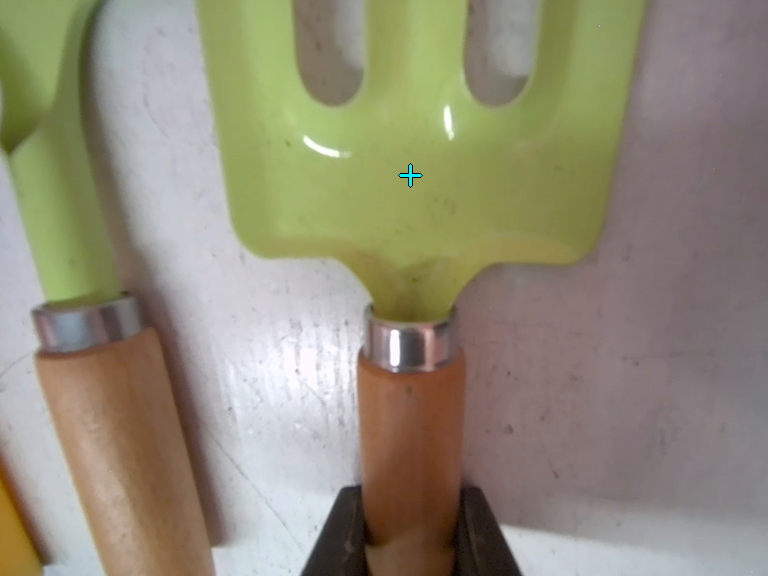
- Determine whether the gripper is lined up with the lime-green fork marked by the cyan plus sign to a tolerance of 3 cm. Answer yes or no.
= no
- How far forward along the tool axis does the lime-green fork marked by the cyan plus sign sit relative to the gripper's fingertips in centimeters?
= 1.0
